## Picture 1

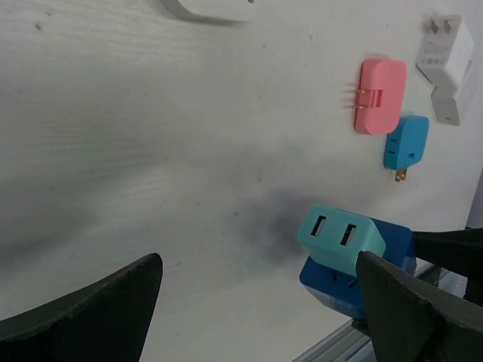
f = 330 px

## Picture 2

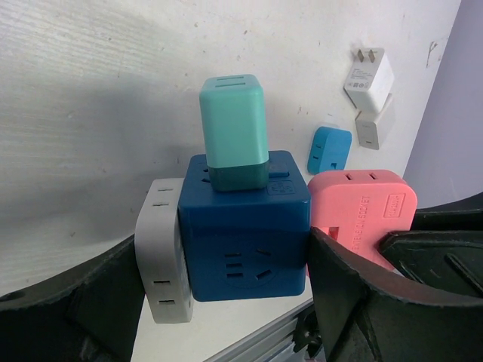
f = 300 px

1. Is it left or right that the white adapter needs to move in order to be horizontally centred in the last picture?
right
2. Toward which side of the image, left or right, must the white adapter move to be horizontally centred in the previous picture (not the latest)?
left
